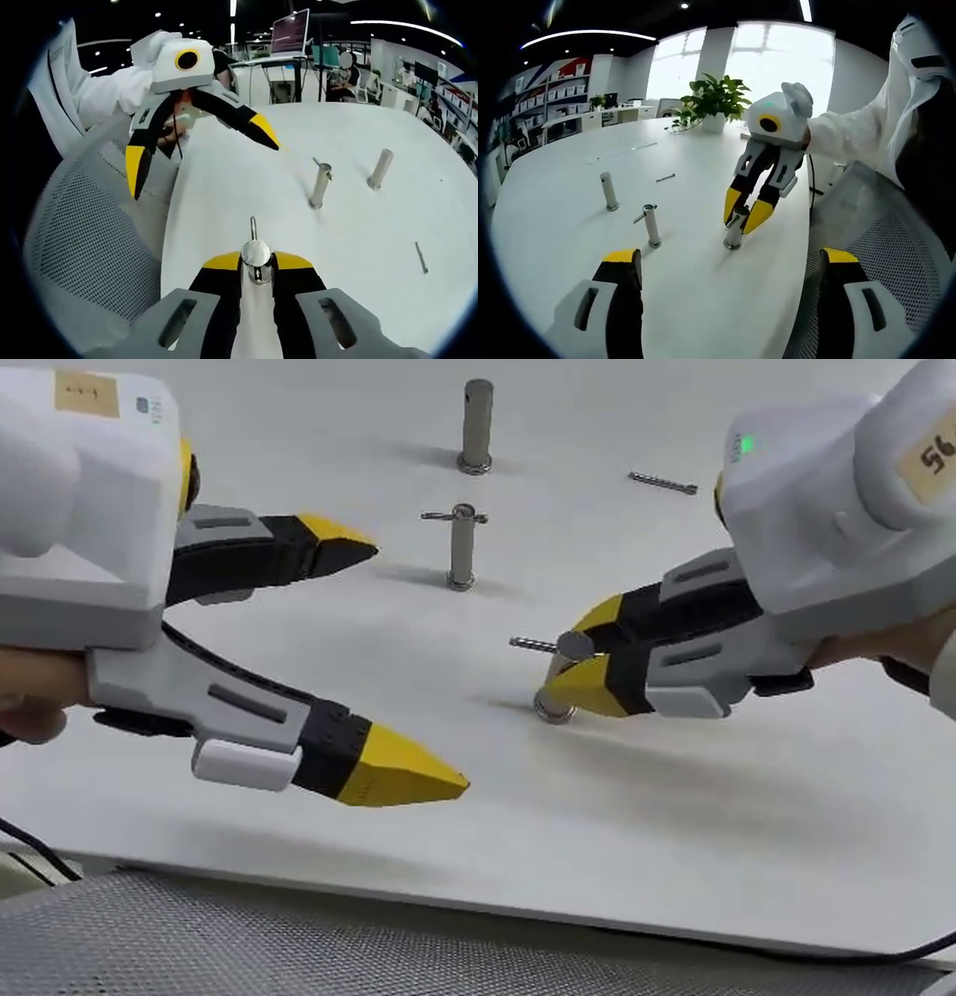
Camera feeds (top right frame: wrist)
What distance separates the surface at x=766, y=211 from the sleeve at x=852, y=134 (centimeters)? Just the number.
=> 22.3
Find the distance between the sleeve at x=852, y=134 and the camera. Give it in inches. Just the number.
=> 8.5
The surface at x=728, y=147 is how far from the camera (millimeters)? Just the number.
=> 685
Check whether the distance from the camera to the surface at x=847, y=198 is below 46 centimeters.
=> yes
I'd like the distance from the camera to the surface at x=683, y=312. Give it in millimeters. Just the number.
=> 120
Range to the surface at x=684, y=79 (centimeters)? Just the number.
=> 278.6
